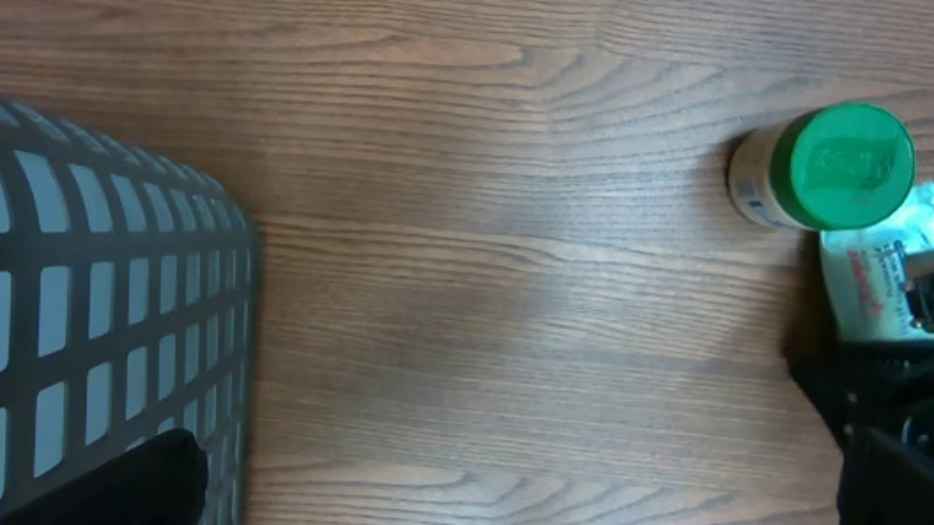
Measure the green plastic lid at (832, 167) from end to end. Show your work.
Actual size ~ 7.0 cm
Endpoints: (772, 167), (915, 167)
Apparent size = 915 - 772 = 143 px
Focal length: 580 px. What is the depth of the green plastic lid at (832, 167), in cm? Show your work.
Distance from the camera = focal length * actual size / apparent size = 580 * 7.0 / 143 = 28.4 cm
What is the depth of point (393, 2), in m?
0.369
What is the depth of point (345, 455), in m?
0.392
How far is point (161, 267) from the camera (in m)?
0.230
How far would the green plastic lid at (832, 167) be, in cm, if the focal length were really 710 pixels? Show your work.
Distance from the camera = focal length * actual size / apparent size = 710 * 7.0 / 143 = 34.8 cm
